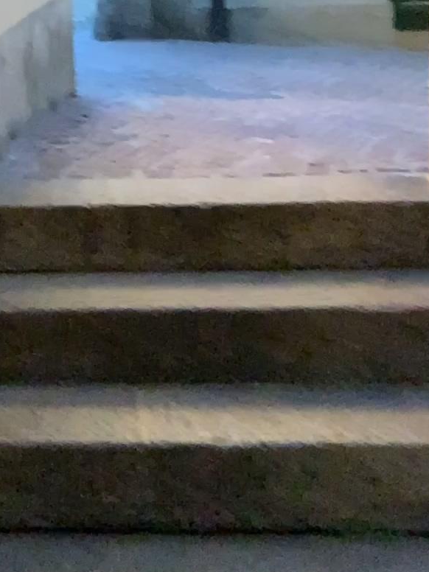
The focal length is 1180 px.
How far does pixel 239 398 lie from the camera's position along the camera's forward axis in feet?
7.95

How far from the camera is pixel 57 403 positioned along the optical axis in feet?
7.95

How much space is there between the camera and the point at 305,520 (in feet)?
7.51

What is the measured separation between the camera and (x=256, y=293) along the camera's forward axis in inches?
105

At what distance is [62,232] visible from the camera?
289 cm

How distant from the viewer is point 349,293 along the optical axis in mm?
2678

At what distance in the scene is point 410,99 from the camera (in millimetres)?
4531

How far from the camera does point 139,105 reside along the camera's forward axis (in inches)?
167

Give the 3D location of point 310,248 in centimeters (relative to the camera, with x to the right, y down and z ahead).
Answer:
(23, -9, 286)

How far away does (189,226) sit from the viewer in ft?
9.43

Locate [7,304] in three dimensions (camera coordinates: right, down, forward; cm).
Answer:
(-46, 4, 261)
